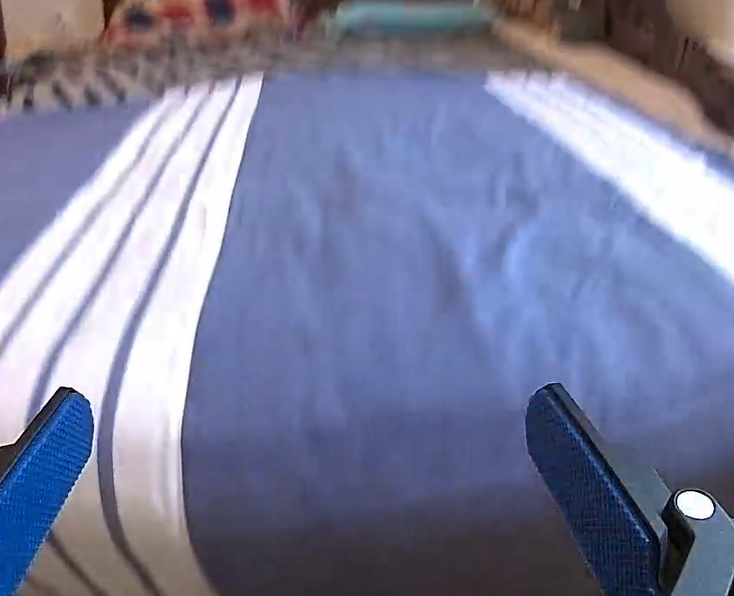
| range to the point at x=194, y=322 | 14.3 inches. |
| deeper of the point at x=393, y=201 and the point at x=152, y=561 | The point at x=393, y=201. |
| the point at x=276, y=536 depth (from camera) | 11.2 inches. |
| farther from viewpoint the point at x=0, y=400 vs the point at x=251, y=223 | The point at x=251, y=223. |
